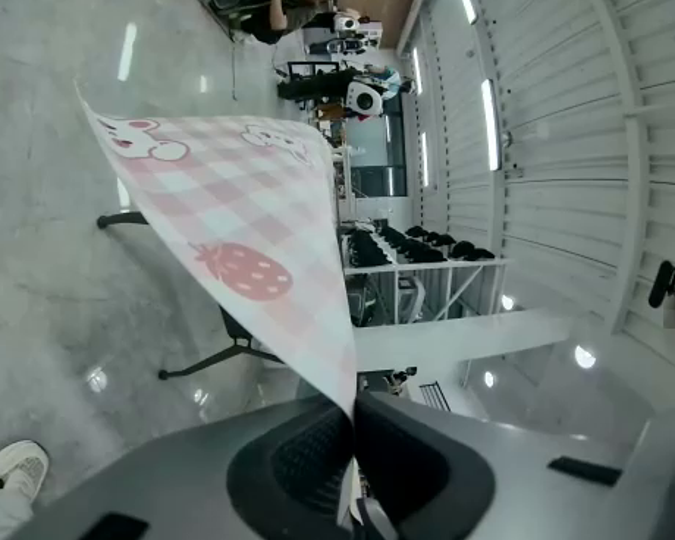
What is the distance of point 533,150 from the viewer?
1.708 m

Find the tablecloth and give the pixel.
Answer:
(250, 257)

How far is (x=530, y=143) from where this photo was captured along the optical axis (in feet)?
5.634

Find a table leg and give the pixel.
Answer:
(225, 354)

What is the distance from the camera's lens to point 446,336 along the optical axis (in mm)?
1401

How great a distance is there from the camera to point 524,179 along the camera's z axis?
1.914 meters

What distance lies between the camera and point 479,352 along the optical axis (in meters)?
1.278
